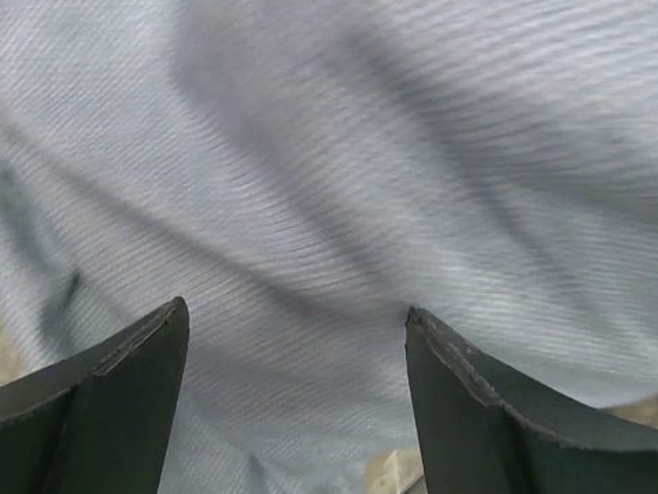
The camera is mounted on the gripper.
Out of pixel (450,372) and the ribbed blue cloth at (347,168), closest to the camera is pixel (450,372).
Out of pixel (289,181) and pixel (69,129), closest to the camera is pixel (289,181).
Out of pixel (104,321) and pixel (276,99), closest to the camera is pixel (276,99).
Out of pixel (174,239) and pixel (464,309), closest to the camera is pixel (464,309).
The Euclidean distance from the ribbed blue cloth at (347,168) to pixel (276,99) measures 2.8 cm.
